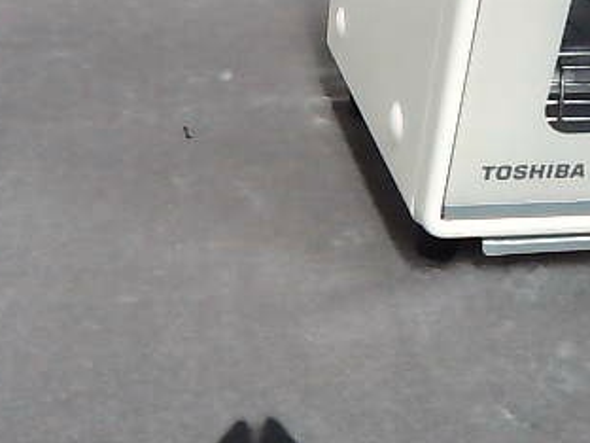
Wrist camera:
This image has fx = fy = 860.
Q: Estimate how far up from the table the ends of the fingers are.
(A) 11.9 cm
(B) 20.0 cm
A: A
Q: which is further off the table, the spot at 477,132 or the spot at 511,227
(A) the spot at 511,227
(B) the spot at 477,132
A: B
